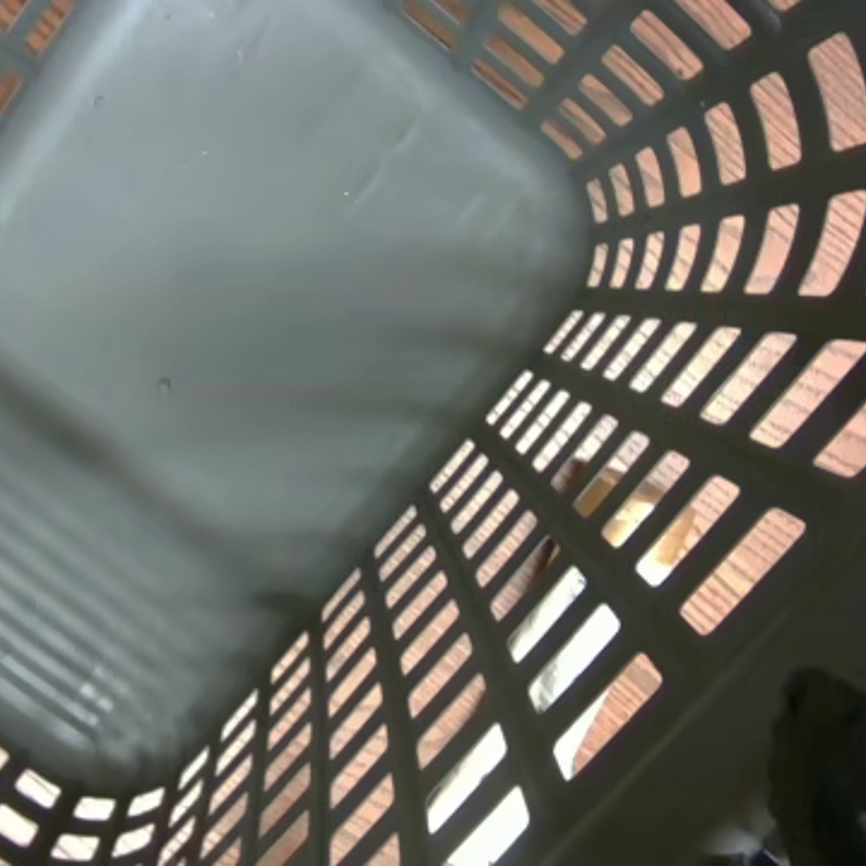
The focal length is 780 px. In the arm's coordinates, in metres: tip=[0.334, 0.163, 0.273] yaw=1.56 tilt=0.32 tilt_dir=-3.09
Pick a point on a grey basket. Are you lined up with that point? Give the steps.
Grey basket: at (802, 419)
Going straight down, the gripper lands at: (356, 430)
Error right in the image ≈ 0.091 m
Error up in the image ≈ 0.029 m
Image right, in the arm's axes = (cos(yaw), sin(yaw)) = (cos(1.56), sin(1.56)) = (0.011, 1.000)
Image up, in the arm's axes = (-sin(yaw), cos(yaw)) = (-1.000, 0.011)
Move = error right · image right + error up · image up = 0.091 · (0.011, 1.000) + 0.029 · (-1.000, 0.011) = (-0.028, 0.091) m
Target = tip + move = (0.334, 0.163) + (-0.028, 0.091) = (0.306, 0.254) m
Distance to move = √((-0.028)² + 0.091²) = 0.095 m
Lined up (within 0.02 m)? 0.095 ≥ 0.02, so no
